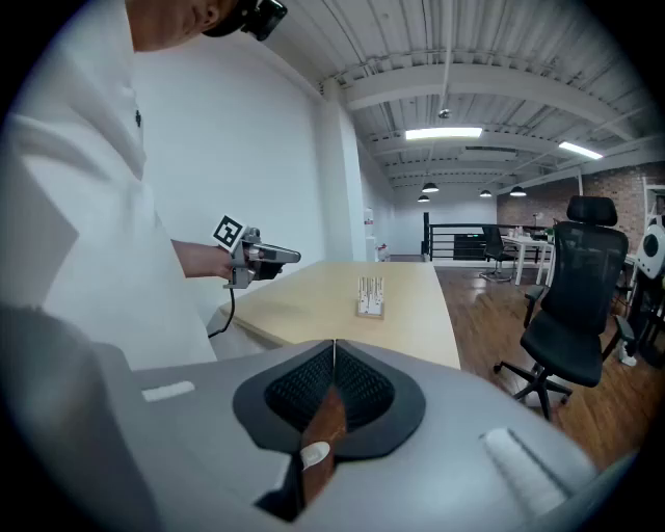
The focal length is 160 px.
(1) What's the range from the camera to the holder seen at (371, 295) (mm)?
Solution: 528
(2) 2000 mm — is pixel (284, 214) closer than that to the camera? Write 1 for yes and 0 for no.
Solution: 1
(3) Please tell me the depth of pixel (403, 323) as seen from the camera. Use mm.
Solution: 458
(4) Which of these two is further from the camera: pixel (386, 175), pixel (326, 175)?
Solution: pixel (386, 175)
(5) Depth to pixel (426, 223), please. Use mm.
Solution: 3746
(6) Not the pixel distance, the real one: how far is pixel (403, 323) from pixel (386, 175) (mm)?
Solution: 5276
